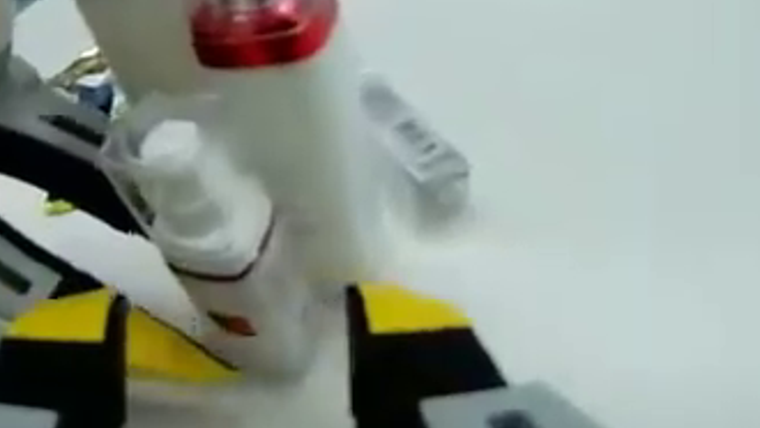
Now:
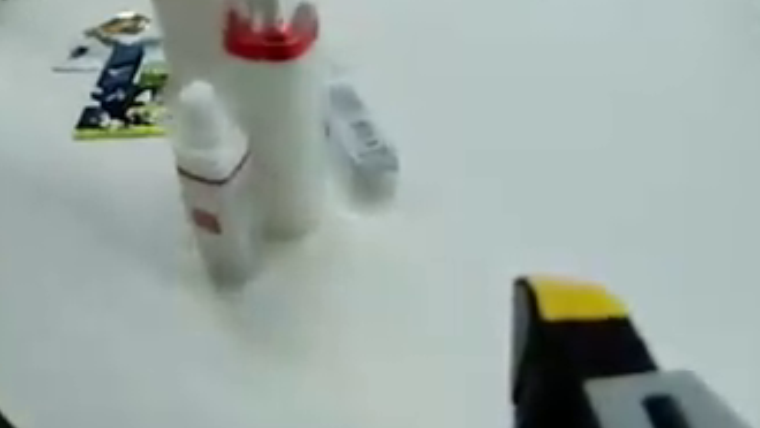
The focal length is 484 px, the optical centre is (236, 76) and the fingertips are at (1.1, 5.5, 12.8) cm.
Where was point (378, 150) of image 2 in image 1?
[441, 156]
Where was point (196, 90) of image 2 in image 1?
[170, 138]
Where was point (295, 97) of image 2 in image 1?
[319, 107]
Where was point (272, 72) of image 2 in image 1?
[280, 78]
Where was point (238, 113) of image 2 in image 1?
[244, 156]
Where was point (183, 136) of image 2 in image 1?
[168, 222]
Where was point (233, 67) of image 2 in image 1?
[221, 84]
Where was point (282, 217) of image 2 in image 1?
[335, 276]
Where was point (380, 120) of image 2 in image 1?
[427, 117]
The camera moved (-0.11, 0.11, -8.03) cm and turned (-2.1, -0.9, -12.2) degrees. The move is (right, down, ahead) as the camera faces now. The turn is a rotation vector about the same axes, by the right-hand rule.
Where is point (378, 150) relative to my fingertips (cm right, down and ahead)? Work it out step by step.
Same point in image 1: (441, 156)
Lens distortion: too large to triangulate
Estimated depth ≈ 27.3 cm
Right of the camera ≈ 8.3 cm
Down from the camera ≈ 4.4 cm
Offset = (right, down, depth) - fingertips = (8.3, 4.4, 27.3) - (1.1, 5.5, 12.8) = (7.2, -1.1, 14.5) cm
Would closing now pinch that exact spot? no
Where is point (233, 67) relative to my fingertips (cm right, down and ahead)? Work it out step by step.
Same point in image 1: (221, 84)
Lens distortion: small
Corrected for the turn = (221, 84) rotated by (2.1, 0.9, 12.2) degrees = (229, 64)
Parallax in x = 229 - 233 = -4 px, too small to triangulate
Estimated depth ≈ 21.5 cm
Right of the camera = (x - centre x) * depth / focal length = (233 - 236) * 21.5 / 484 = -0.1 cm
Down from the camera = (y - centre y) * depth / focal length = (67 - 76) * 21.5 / 484 = -0.4 cm
Offset = (right, down, depth) - fingertips = (-0.1, -0.4, 21.5) - (1.1, 5.5, 12.8) = (-1.2, -5.9, 8.7) cm
Would closing now pinch that exact spot? no
